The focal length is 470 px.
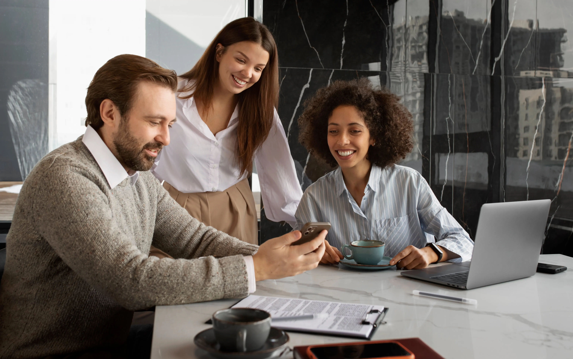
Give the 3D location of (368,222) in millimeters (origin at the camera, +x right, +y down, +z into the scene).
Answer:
(323, 168, 1830)

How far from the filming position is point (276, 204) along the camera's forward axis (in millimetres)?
2316

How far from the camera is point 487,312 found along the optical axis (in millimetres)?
1045

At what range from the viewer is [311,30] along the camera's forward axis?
3178 mm

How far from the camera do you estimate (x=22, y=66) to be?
9.55 feet

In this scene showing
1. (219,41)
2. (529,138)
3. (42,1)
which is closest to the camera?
(219,41)

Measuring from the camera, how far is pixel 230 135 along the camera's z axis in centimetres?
210

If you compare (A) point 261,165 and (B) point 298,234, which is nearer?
(B) point 298,234

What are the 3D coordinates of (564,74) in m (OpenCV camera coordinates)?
(2.15, -0.81, 3.61)

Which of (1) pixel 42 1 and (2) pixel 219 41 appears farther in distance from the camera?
(1) pixel 42 1

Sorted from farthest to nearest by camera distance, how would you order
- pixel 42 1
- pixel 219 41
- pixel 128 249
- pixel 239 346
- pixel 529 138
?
1. pixel 529 138
2. pixel 42 1
3. pixel 219 41
4. pixel 128 249
5. pixel 239 346

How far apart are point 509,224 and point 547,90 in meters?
2.86

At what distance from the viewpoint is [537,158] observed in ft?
11.9

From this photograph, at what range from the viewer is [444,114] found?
3426mm

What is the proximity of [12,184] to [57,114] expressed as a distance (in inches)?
20.5

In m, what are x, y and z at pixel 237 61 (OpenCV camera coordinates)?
(-0.20, -0.50, 1.96)

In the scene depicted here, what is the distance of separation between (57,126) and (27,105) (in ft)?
0.69

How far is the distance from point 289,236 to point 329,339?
14.0 inches

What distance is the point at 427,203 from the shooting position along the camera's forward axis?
1.85 meters

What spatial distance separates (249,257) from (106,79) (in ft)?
2.05

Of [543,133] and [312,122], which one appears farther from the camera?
[543,133]

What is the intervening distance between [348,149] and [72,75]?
199 centimetres

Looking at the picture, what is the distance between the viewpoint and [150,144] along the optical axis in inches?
51.3
